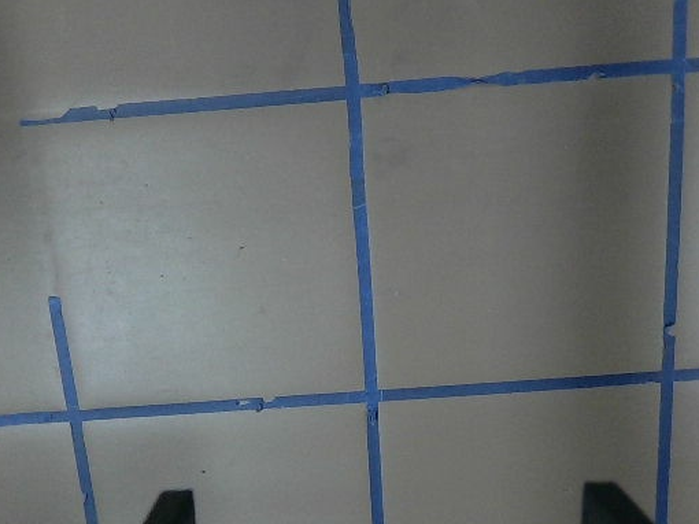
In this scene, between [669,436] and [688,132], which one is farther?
[669,436]

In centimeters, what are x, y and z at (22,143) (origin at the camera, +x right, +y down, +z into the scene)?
(-24.7, -9.0, 47.8)

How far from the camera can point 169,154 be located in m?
0.48

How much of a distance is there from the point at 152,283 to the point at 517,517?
0.36m

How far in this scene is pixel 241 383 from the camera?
517mm

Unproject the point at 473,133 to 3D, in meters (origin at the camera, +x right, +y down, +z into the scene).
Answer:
(0.092, -0.095, 0.478)

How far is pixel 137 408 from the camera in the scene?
522 mm

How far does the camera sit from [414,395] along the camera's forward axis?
52.0 cm

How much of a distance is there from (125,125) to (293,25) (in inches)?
5.73

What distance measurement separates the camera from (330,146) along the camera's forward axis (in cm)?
48.0

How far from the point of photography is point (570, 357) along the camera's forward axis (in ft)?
1.69

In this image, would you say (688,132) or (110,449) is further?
(110,449)

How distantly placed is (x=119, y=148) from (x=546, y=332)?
0.36 meters

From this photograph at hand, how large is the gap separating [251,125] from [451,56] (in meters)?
0.15

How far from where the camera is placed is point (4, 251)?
495mm

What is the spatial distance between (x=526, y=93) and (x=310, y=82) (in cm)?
15.9

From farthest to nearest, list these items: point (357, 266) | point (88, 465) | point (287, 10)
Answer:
point (88, 465)
point (357, 266)
point (287, 10)

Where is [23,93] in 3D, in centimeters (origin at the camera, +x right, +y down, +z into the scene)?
(-24.2, -12.5, 47.1)

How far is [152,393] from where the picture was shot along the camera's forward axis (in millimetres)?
519

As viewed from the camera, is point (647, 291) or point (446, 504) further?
point (446, 504)

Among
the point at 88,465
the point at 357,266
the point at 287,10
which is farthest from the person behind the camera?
the point at 88,465

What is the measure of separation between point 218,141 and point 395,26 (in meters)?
0.15

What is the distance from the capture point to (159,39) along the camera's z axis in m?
0.46
